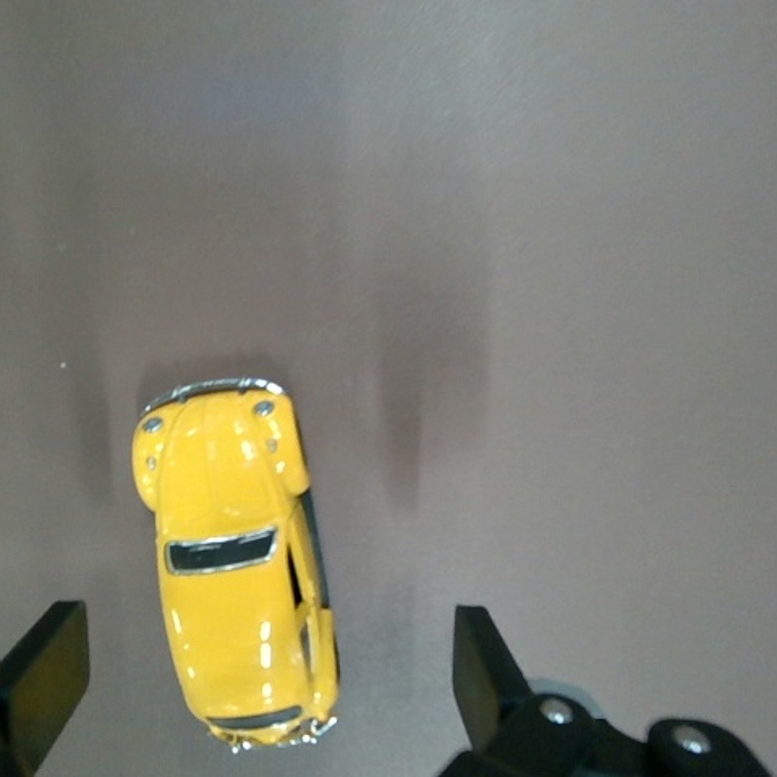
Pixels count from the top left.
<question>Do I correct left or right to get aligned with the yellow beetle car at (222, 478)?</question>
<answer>left</answer>
